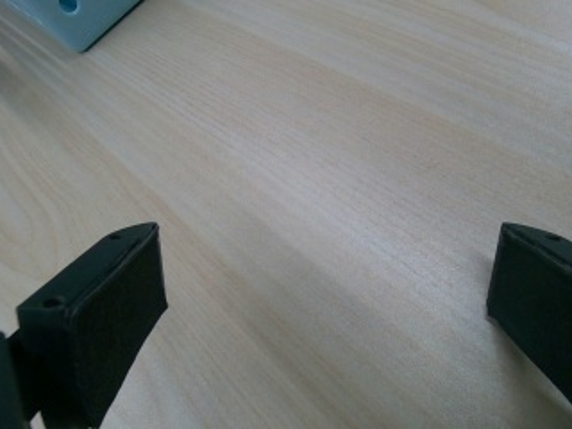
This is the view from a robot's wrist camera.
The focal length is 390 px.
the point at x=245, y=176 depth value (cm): 14
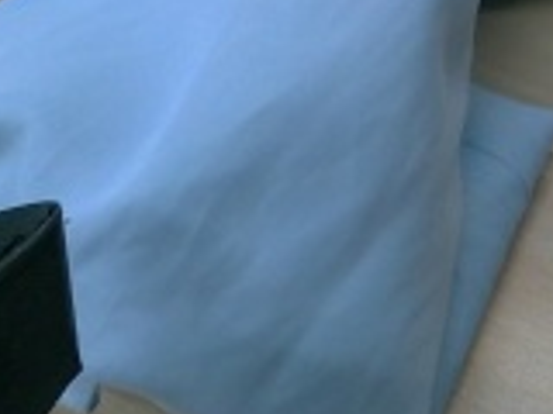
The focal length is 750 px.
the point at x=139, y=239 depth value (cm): 12
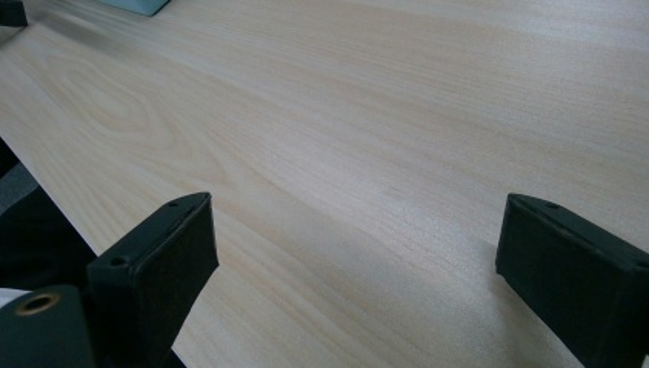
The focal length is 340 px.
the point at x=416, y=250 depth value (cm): 11
